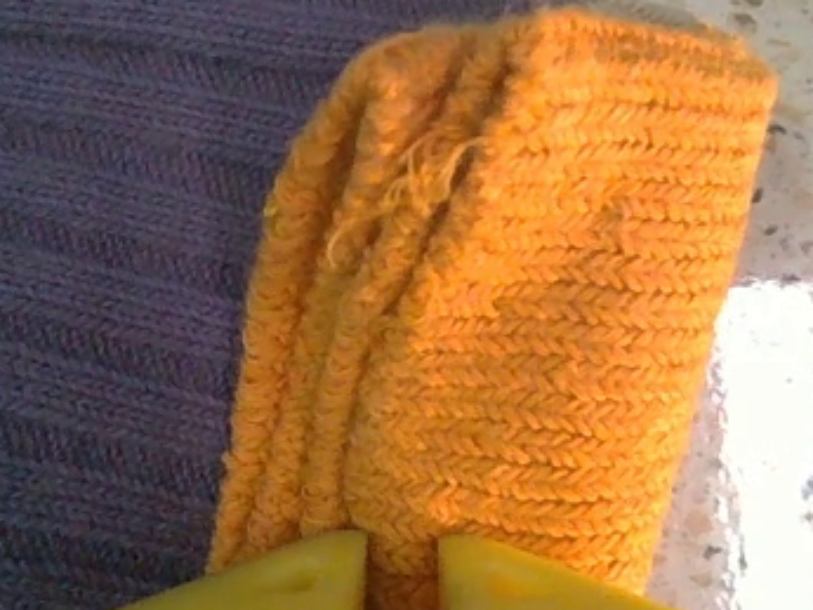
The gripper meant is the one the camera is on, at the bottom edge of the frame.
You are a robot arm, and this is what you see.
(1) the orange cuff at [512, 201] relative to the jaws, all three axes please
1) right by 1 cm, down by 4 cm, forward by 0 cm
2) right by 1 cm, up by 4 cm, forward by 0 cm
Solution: 2
